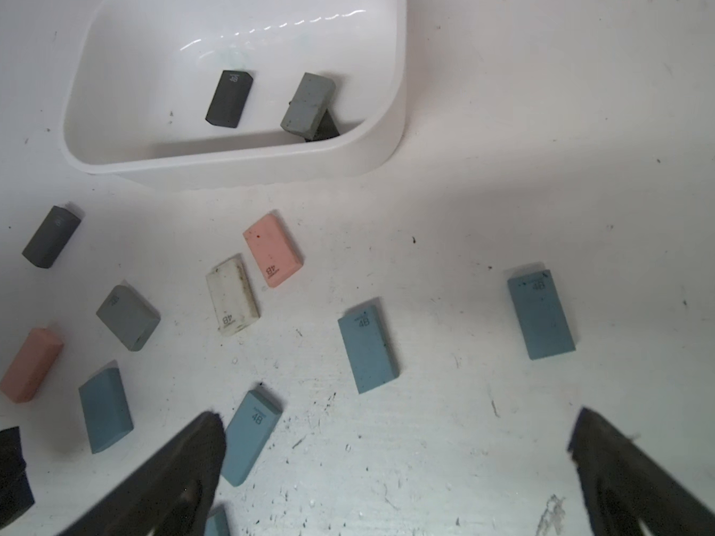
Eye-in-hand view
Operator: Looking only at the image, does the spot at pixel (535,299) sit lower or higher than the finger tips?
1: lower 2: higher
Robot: 2
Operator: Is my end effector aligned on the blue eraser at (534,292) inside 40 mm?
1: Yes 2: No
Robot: 2
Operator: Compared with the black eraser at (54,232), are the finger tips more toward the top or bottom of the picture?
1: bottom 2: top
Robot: 1
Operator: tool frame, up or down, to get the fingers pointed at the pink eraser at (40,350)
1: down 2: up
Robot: 1
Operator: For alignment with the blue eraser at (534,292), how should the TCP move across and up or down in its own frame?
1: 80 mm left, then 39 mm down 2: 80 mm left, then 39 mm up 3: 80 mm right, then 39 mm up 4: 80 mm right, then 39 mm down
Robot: 4
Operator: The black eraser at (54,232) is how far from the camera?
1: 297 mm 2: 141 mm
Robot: 1
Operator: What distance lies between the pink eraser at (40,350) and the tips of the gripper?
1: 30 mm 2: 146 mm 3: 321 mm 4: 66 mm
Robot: 3
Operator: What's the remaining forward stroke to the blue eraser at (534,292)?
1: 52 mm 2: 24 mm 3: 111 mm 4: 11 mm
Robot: 3
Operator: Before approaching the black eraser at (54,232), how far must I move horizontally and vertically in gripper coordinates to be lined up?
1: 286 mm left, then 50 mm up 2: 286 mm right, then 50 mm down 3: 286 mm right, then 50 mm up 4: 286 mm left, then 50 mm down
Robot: 4
